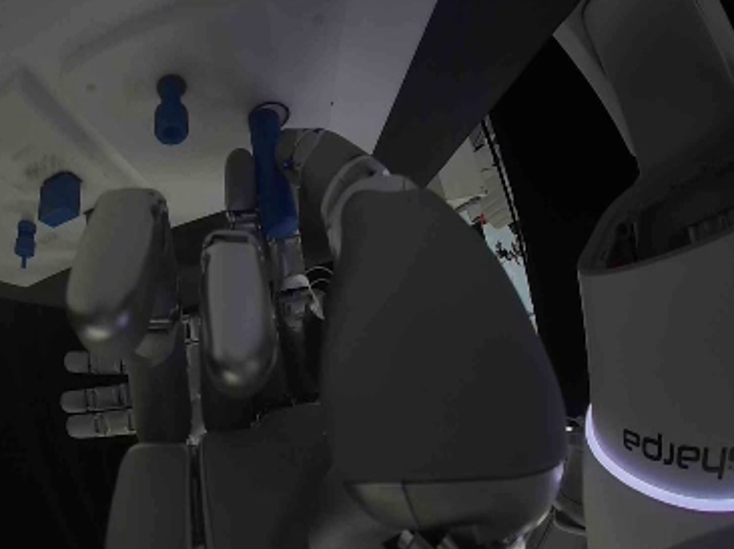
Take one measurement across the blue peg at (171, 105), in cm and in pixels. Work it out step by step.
Actual span ≈ 2.4 cm
Endpoints: (171, 75), (171, 145)
Span in pixels = 145 - 75 = 70 px
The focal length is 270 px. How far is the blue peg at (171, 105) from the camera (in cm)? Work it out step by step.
Distance = focal length × actual span / span in pixels = 270 × 2.4 / 70 = 9.3 cm
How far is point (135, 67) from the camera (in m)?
0.077
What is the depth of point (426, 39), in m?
0.126
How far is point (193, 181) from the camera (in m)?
0.162
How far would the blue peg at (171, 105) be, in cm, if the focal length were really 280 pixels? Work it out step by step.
Distance = focal length × actual span / span in pixels = 280 × 2.4 / 70 = 9.6 cm
